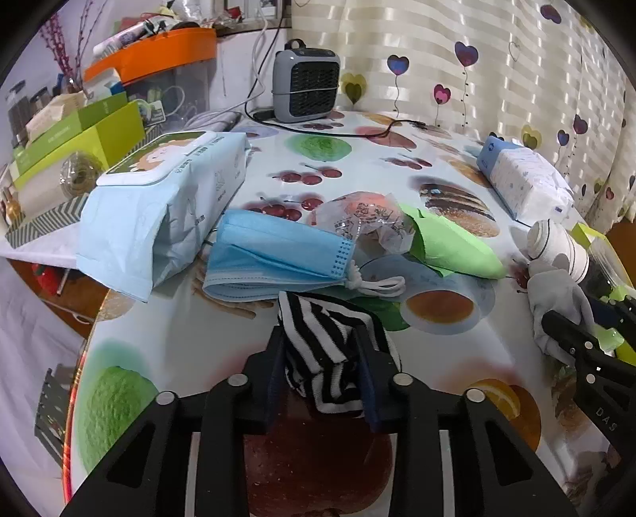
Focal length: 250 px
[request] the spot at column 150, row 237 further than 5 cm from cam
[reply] Yes.
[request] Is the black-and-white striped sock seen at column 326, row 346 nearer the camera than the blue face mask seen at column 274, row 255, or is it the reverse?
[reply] Looks like the black-and-white striped sock.
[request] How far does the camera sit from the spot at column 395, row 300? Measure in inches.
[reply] It's 5.7 in away.
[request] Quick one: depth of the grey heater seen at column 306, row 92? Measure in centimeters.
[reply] 30.4 cm, roughly.
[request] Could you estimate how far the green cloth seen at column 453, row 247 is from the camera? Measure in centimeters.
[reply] The depth is 14.4 cm.
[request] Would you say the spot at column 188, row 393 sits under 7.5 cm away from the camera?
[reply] No.
